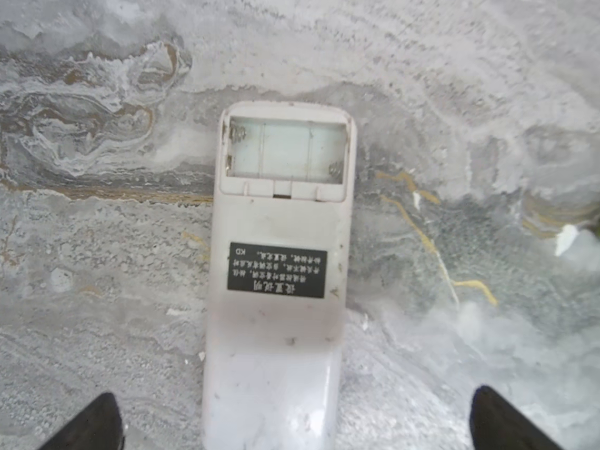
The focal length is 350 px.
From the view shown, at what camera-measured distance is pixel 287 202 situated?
133mm

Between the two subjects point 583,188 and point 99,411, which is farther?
point 583,188

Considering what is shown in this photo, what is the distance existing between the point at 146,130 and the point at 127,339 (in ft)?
0.28

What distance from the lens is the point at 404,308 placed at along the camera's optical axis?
0.500ft

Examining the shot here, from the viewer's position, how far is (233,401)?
139 millimetres

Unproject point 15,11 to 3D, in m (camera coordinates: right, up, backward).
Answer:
(-0.126, 0.088, -0.150)

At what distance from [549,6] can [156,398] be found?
227 millimetres

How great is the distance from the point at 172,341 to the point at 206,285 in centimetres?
2.8

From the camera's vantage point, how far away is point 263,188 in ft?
0.45

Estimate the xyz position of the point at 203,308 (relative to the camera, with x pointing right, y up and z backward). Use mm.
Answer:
(-43, -34, -156)

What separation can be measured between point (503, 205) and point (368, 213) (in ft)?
0.18

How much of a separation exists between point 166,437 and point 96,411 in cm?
8.7

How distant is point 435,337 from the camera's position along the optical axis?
0.15 m

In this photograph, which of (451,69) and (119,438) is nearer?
(119,438)

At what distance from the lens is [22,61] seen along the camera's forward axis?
151mm

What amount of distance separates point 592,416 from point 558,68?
0.443ft

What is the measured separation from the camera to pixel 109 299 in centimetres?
15.7

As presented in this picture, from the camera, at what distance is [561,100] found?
0.476 feet

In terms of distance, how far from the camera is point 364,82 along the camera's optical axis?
14.7 cm

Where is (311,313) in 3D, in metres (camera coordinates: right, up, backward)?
(0.004, -0.031, -0.136)

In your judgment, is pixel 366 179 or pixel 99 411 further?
pixel 366 179
